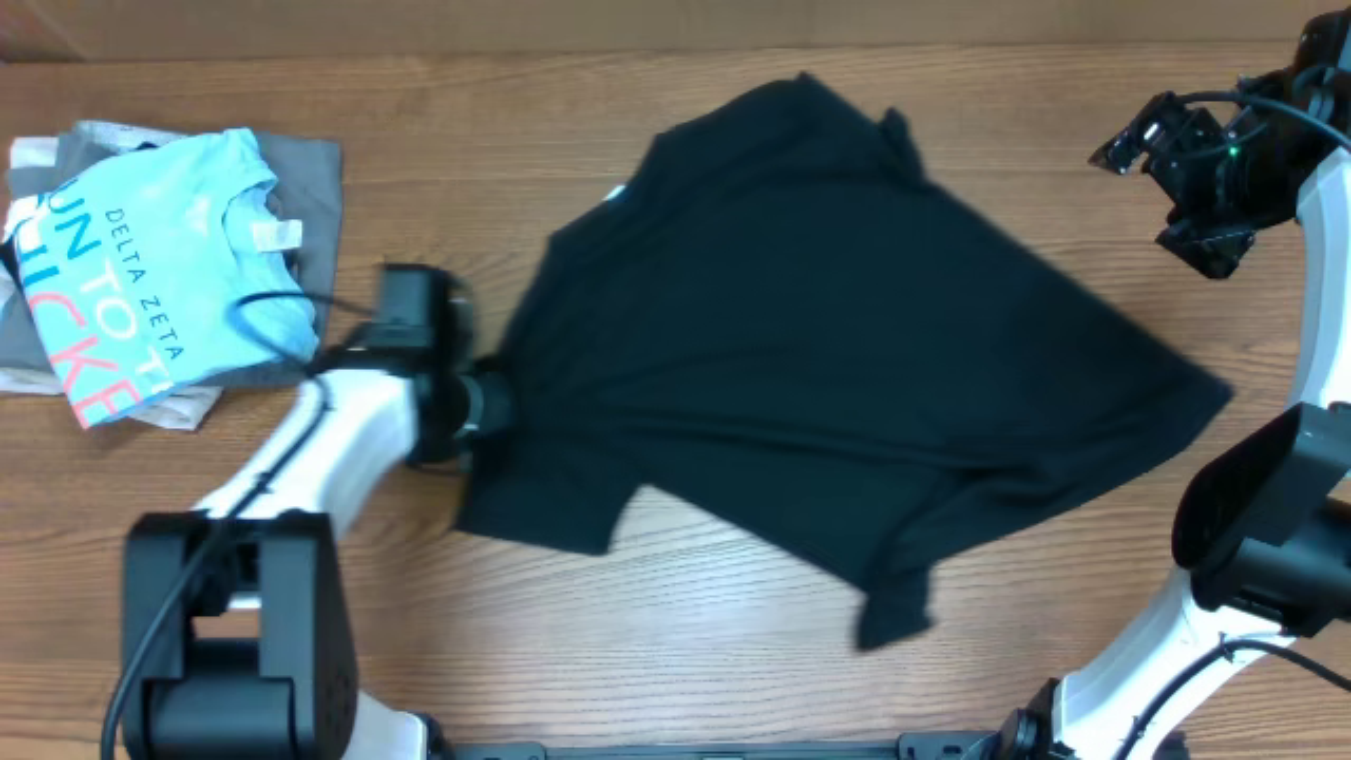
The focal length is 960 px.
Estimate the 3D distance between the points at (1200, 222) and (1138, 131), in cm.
8.2
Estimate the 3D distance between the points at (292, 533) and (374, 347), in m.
0.233
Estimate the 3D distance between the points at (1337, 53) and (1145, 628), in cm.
38.9
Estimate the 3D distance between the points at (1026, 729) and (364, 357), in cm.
53.9
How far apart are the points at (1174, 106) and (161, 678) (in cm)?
76.4
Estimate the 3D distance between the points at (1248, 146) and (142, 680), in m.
0.745
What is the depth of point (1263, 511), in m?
0.482
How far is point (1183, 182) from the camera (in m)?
0.716
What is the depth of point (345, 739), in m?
0.480
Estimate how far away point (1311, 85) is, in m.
0.630
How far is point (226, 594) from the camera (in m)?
0.484
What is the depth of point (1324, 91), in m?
0.580
